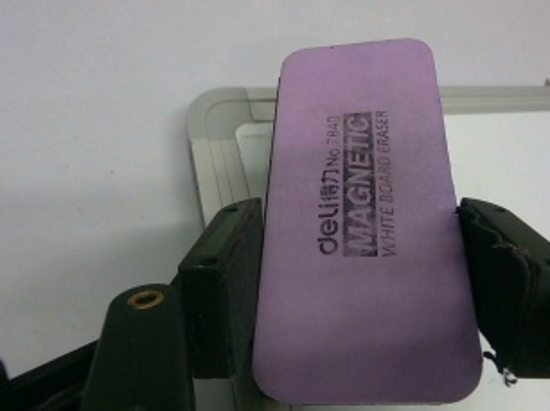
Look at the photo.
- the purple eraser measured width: 5 centimeters
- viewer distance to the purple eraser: 8 centimeters
